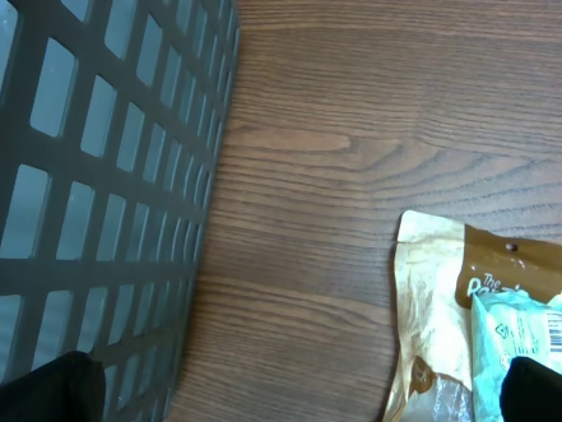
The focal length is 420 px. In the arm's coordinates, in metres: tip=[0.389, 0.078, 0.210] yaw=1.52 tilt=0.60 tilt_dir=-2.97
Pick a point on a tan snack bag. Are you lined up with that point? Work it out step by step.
Tan snack bag: at (459, 261)
Going straight down, the gripper lands at: (333, 312)
Offset right in the picture ~ 0.083 m
Offset up in the picture ~ 0.036 m
Picture right, in the arm's axes = (cos(yaw), sin(yaw)) = (cos(1.52), sin(1.52)) = (0.051, 0.999)
Picture up, in the arm's axes = (-sin(yaw), cos(yaw)) = (-0.999, 0.051)
Move = offset right * picture right + offset up * picture up = 0.083 * (0.051, 0.999) + 0.036 * (-0.999, 0.051) = (-0.032, 0.085) m
Goal = tip + move = (0.389, 0.078) + (-0.032, 0.085) = (0.357, 0.163) m
Length of the move = sqrt((-0.032)**2 + 0.085**2) = 0.091 m
Lined up (within 0.02 m)? 0.091 >= 0.02, so no
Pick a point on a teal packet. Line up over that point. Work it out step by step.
Teal packet: at (524, 327)
Going straight down, the gripper lands at: (333, 312)
Offset right in the picture ~ 0.115 m
Offset up in the picture ~ -0.003 m
Picture right, in the arm's axes = (cos(yaw), sin(yaw)) = (cos(1.52), sin(1.52)) = (0.051, 0.999)
Picture up, in the arm's axes = (-sin(yaw), cos(yaw)) = (-0.999, 0.051)
Move = offset right * picture right + offset up * picture up = 0.115 * (0.051, 0.999) + (-0.003) * (-0.999, 0.051) = (0.009, 0.115) m
Goal = tip + move = (0.389, 0.078) + (0.009, 0.115) = (0.398, 0.193) m
Length of the move = sqrt(0.009**2 + 0.115**2) = 0.115 m
Lined up before moving (within 0.02 m)? 0.115 >= 0.02, so no
